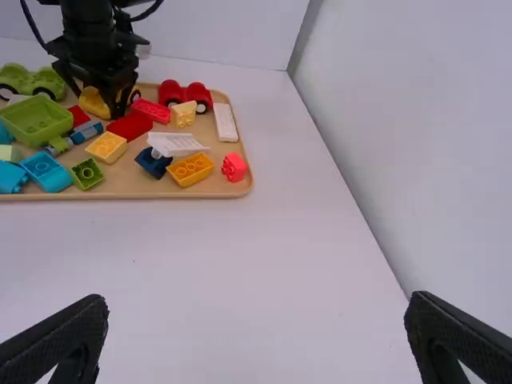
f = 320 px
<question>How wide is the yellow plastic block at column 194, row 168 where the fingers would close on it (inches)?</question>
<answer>1.5 inches wide.</answer>
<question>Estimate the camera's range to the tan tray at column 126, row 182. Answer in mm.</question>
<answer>428 millimetres, roughly.</answer>
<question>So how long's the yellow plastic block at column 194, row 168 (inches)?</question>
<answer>I make the yellow plastic block at column 194, row 168 about 2.5 inches.</answer>
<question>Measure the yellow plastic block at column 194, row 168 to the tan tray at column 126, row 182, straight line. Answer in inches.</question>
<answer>Best guess: 3.7 inches.</answer>
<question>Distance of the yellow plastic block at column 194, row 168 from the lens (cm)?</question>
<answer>Roughly 44.8 centimetres.</answer>
